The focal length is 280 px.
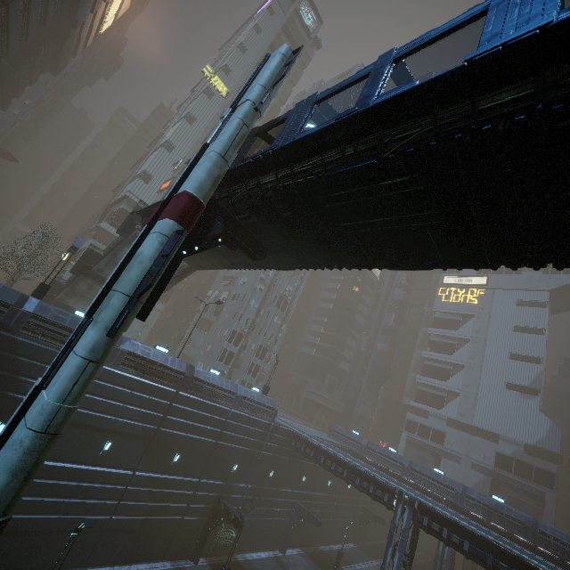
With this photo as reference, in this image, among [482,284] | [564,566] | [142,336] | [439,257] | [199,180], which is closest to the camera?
[439,257]

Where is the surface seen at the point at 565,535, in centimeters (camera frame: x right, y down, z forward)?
(2597, 2324, 2642)

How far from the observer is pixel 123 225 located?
1805cm

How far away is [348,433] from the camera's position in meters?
43.0

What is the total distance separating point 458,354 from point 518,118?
69.6 meters

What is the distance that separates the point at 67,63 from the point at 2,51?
21.1m

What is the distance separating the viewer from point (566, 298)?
200 ft

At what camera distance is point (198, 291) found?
184 ft

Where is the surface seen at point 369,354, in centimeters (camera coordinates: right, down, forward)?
(2021, 1657, 6844)

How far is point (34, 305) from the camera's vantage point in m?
17.1

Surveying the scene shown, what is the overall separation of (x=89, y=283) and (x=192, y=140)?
29.4m

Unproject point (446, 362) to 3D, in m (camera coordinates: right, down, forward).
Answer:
(36.09, 17.20, 63.62)

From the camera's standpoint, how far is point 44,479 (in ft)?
56.3

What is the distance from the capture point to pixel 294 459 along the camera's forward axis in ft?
107

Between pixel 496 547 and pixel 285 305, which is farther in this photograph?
pixel 285 305

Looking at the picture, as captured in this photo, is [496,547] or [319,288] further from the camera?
[319,288]

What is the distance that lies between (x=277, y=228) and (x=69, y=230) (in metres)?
91.7

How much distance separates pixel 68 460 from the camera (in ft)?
59.2

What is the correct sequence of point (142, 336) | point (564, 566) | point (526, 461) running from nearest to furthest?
point (564, 566)
point (142, 336)
point (526, 461)

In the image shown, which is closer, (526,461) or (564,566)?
(564,566)

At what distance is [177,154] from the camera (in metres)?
41.7

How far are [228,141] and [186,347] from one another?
44896mm

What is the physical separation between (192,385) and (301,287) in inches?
1356
